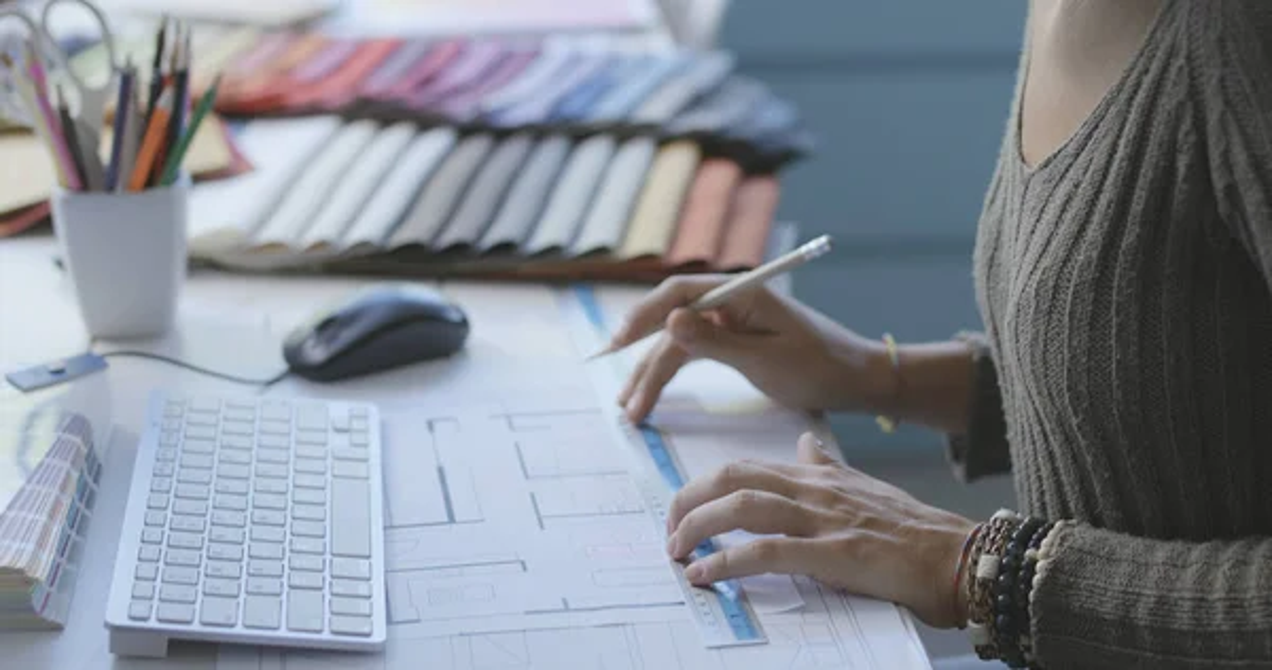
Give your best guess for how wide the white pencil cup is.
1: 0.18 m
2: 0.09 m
2
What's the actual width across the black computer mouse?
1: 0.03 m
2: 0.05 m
2
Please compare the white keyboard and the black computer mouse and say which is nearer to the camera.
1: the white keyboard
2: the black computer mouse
1
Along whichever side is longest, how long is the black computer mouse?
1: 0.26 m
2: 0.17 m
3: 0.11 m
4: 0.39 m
3
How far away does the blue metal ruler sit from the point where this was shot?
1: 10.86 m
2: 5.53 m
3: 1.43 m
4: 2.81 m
3
